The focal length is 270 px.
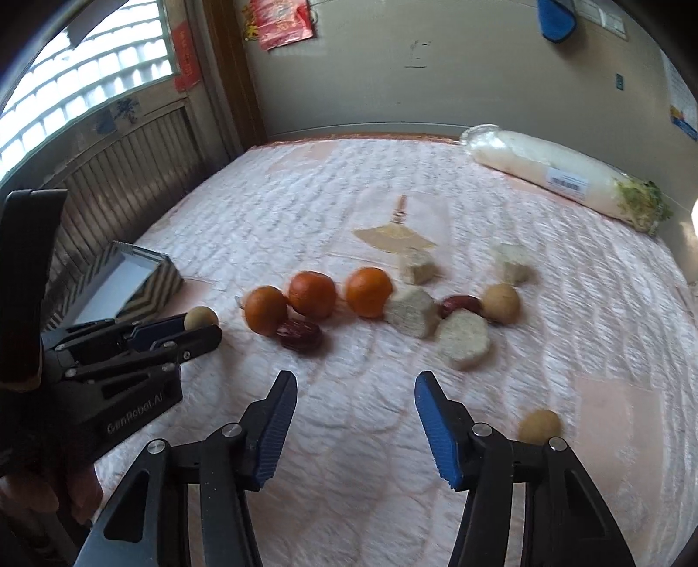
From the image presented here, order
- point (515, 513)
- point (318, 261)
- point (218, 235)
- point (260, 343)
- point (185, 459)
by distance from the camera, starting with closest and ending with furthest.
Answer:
point (185, 459)
point (515, 513)
point (260, 343)
point (318, 261)
point (218, 235)

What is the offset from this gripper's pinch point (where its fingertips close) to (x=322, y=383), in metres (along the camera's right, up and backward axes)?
(-0.018, -0.007, -0.025)

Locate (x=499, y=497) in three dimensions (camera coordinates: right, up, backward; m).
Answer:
(0.031, -0.040, -0.040)

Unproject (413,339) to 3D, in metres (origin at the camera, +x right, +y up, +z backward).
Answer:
(0.040, -0.019, -0.165)

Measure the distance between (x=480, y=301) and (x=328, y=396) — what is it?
4.37 inches

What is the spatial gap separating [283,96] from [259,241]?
2.118ft

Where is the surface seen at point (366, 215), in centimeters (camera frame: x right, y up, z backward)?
(1.6, 9.7, -26.3)

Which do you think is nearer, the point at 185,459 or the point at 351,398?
the point at 185,459

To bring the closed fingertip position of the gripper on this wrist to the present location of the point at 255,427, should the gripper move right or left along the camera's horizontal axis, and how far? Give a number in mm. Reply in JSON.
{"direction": "left", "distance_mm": 31}

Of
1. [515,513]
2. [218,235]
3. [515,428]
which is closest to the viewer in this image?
[515,513]

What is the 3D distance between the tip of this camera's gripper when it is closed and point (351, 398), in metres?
0.02

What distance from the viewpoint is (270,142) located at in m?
0.71

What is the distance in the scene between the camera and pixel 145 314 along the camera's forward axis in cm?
19.8

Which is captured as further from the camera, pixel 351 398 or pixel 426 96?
pixel 426 96

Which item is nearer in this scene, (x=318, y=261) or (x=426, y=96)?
(x=318, y=261)

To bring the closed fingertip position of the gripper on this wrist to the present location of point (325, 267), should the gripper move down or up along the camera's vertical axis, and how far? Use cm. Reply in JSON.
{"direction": "up", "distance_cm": 7.2}

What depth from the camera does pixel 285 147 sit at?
497 mm

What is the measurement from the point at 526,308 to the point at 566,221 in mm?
170

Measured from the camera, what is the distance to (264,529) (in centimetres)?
10.0

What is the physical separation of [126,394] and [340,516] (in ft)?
0.37

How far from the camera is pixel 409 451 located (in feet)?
0.40

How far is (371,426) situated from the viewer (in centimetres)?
13.3

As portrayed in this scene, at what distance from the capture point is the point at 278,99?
59.1 cm

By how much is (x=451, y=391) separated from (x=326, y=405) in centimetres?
7.1

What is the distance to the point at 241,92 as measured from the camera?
0.54 meters

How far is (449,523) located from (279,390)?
0.10 m

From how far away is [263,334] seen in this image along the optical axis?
17.1cm
